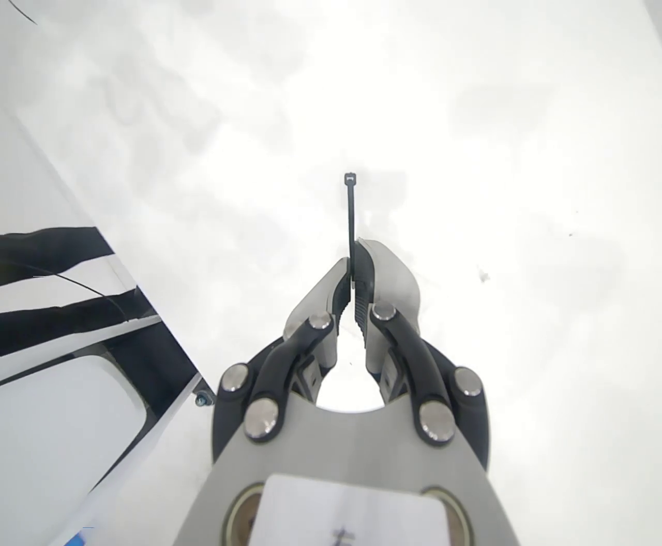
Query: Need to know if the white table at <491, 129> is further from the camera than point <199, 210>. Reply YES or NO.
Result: NO
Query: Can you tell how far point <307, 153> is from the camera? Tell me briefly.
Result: The image puts point <307, 153> at a depth of 24.8 centimetres.
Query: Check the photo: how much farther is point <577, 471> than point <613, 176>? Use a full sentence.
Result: The depth of point <577, 471> exceeds that of point <613, 176> by 6.0 centimetres.
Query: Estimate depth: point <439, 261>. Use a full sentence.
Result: From where the picture was taken, point <439, 261> is about 24.3 centimetres away.
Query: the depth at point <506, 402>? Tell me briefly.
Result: The camera sees point <506, 402> at a depth of 25.9 centimetres.
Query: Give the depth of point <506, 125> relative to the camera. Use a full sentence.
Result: The estimated depth of point <506, 125> from the camera is 20.4 centimetres.
